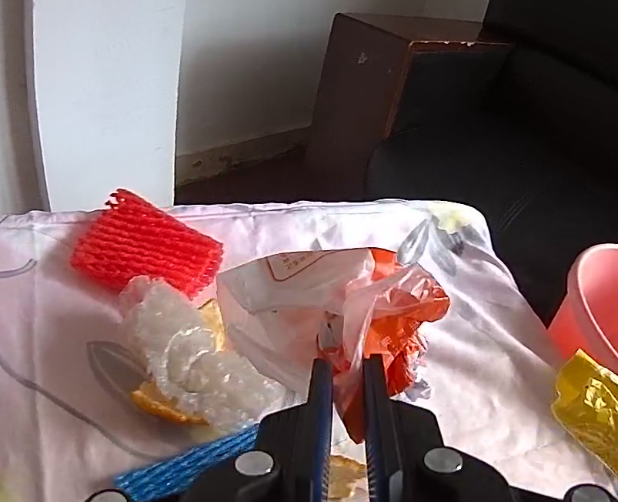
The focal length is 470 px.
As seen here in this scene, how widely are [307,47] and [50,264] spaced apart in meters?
1.172

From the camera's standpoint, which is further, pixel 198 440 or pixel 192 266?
pixel 192 266

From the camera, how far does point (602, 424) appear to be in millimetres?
152

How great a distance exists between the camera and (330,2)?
4.057 ft

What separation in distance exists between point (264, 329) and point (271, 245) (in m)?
0.205

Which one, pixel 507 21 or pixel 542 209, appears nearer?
pixel 542 209

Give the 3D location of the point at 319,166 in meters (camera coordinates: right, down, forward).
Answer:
(0.022, -0.176, 0.985)

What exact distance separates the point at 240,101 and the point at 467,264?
1035mm

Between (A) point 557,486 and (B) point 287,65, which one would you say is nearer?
(A) point 557,486

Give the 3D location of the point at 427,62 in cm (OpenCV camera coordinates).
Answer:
(21.1, -34.5, 79.9)

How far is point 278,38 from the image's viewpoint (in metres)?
1.208

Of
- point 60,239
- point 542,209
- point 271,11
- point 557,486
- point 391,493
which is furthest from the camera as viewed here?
point 271,11

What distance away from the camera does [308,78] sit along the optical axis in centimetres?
137.4

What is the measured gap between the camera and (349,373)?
0.120 metres

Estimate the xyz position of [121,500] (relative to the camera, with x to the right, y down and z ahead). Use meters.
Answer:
(-0.033, 0.042, 0.068)

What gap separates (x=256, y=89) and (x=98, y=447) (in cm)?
119.5

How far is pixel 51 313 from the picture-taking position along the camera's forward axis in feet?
0.879

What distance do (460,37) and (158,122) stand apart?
0.633m

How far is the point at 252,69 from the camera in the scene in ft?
3.991

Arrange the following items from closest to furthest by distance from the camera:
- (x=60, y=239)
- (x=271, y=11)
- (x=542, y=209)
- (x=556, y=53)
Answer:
1. (x=60, y=239)
2. (x=542, y=209)
3. (x=556, y=53)
4. (x=271, y=11)

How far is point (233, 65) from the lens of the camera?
1.171m

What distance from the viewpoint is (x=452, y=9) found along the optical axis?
1.428m

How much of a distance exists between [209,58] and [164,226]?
0.948m
